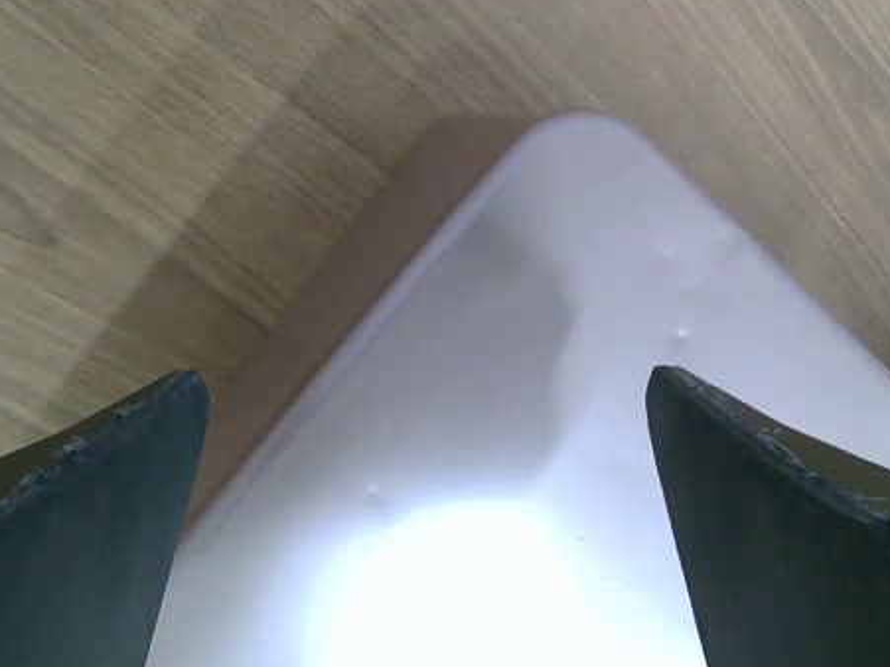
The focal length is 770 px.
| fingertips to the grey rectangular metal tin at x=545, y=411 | 3.6cm |
